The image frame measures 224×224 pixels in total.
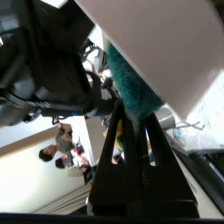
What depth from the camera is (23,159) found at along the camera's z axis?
12.005 feet

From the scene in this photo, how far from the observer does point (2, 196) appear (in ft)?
12.793

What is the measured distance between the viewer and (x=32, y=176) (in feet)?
13.008

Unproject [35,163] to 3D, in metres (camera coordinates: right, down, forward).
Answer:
(-1.468, 0.970, 3.814)

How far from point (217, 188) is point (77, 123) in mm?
1321

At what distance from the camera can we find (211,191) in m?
0.459

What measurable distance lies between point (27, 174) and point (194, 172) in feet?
13.193

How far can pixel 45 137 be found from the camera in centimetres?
371.8

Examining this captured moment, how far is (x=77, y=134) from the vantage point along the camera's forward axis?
185.5 cm

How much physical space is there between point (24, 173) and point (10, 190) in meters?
0.469

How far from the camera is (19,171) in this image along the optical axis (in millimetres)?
3755

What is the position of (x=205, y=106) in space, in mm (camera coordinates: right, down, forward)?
(136, -9, 293)

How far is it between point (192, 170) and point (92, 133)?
48.08 inches

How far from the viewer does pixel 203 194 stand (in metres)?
0.438

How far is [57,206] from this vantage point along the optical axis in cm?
441.4

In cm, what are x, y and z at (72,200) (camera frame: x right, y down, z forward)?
(-87.7, 197.2, 445.3)
